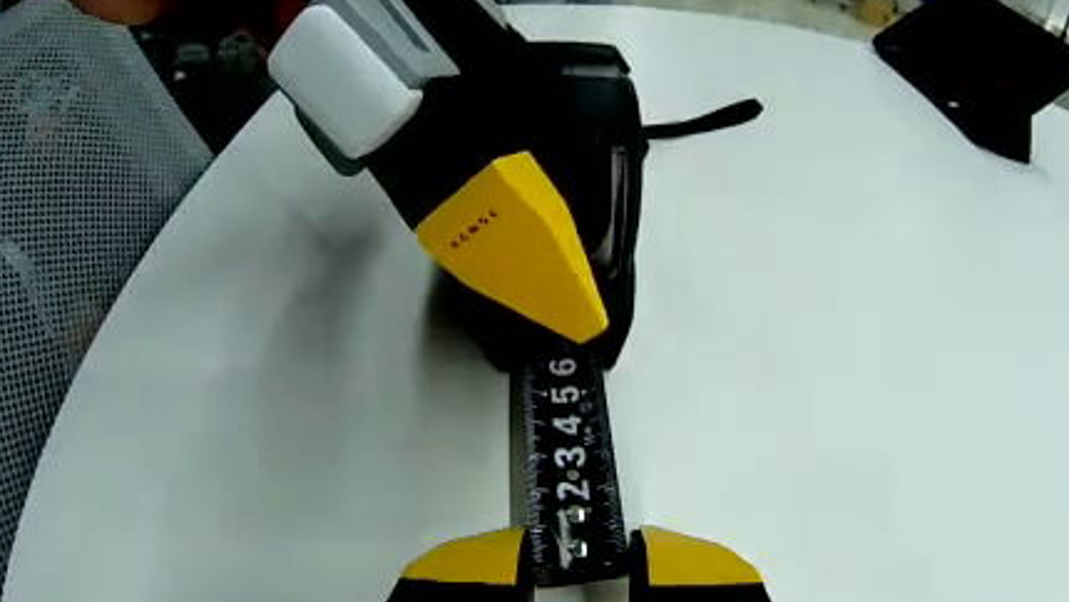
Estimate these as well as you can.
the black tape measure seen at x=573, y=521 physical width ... 2 cm.
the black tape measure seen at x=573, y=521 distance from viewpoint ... 11 cm.
